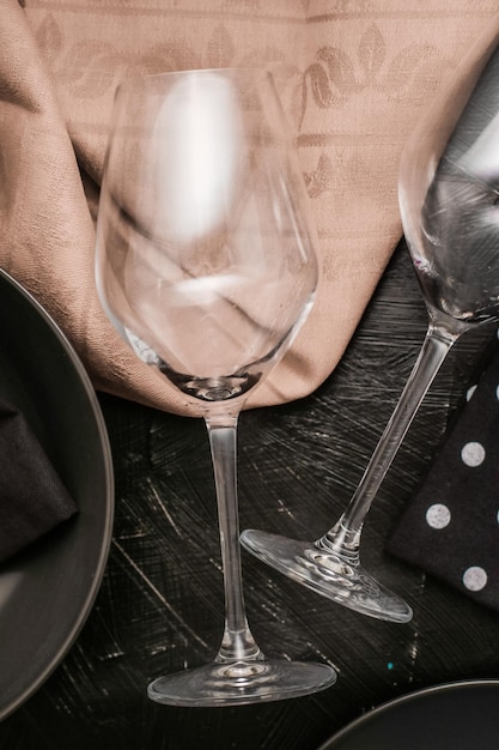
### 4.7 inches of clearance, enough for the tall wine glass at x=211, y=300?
Yes

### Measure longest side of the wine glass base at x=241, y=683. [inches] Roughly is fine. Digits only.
3

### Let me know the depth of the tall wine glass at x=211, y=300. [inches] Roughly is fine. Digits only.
19

